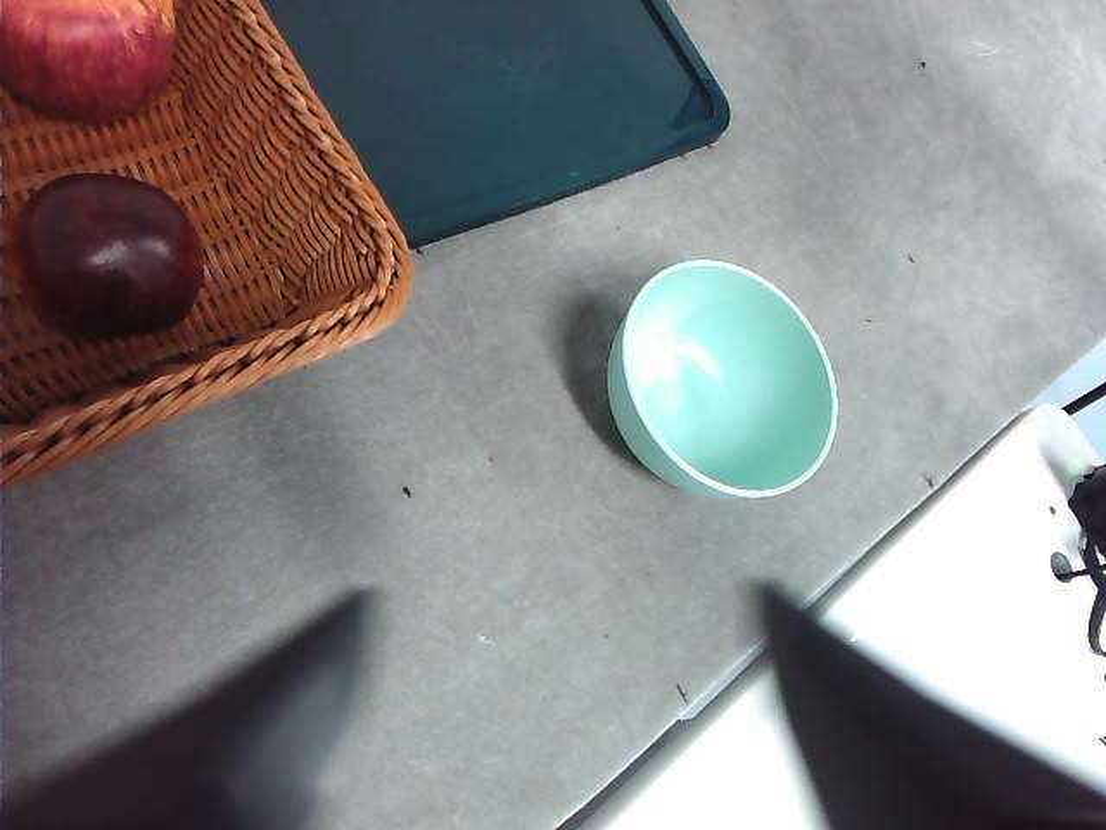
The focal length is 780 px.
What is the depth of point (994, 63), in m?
0.674
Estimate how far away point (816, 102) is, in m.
0.555
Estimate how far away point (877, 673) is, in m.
0.091
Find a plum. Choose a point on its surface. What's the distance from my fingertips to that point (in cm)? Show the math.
Where the fingertips would meet: pixel (572, 604), depth ≈ 12.3 cm
Plum: pixel (108, 253), depth ≈ 26.4 cm
Forward = object depth - fingertip depth = 26.4 - 12.3 = 14.1 cm
Right of the fingertips ≈ -15.4 cm
Down from the fingertips ≈ -8.4 cm
Straight-line distance = sqrt(forward^2 + right^2 + down^2) = sqrt(14.1^2 + (-15.4)^2 + (-8.4)^2) = 22.5 cm
